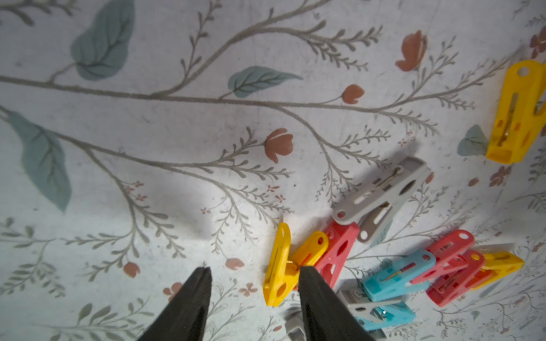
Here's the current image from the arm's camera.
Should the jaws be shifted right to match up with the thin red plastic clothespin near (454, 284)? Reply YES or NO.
YES

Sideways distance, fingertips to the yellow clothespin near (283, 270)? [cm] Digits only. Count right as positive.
1.4

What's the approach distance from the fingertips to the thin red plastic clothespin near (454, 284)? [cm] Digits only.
4.3

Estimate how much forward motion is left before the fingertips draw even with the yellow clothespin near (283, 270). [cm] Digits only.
1.2

